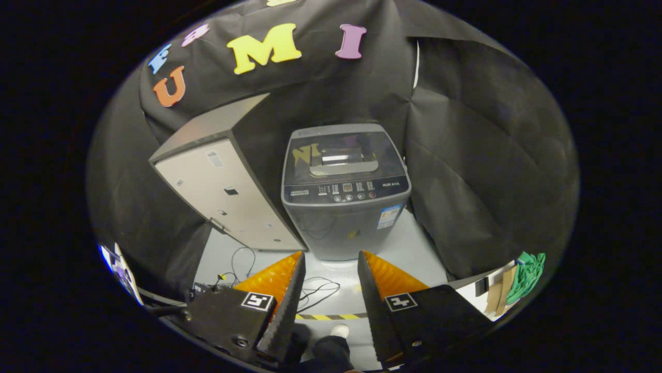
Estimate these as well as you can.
The surface at (418, 173) sits 0.88m from the camera.
From the surface at (402, 185) to the surface at (367, 187) it is 0.10m.
Comparing the surface at (319, 312) and the surface at (367, 187), the smaller distance from the camera belongs to the surface at (367, 187).
Ranking the surface at (441, 280) and the surface at (402, 185) by depth, the farther comes out as the surface at (441, 280).
From the viewpoint of this photo, the surface at (464, 233) is 0.54m away.
The range from the camera to the surface at (225, 243) is 1.04m.
